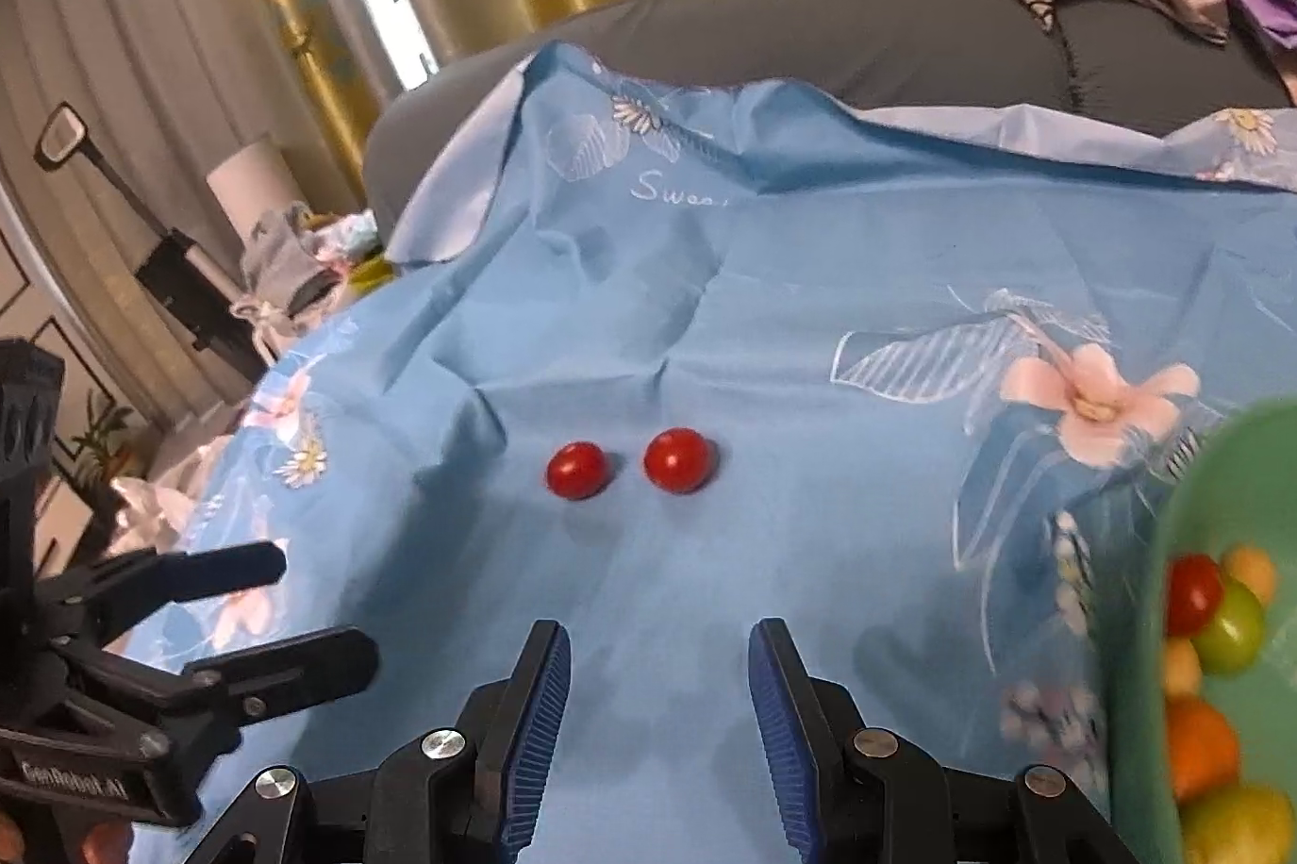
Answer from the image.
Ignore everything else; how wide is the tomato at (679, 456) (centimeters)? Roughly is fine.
3 centimeters
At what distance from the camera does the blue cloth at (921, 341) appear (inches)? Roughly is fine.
9 inches
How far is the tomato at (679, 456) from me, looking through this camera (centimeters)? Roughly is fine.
25 centimeters
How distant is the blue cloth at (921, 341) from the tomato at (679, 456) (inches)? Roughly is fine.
5 inches
